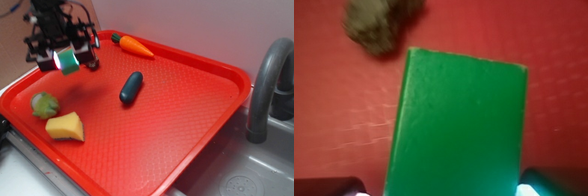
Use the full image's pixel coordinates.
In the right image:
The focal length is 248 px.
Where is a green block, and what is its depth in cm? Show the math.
Location: (456, 167)
Opposite edges: (388, 162), (518, 178)
Size in the image = √((518 − 388)² + (178 − 162)²) = 131 px
Real size ≈ 3.9 cm
Distance from the camera = focal length × real size ÷ size in the image = 248 × 3.9 ÷ 131 = 7.4 cm
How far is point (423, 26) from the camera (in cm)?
13.7
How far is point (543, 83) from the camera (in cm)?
13.6
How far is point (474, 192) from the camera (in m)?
0.073
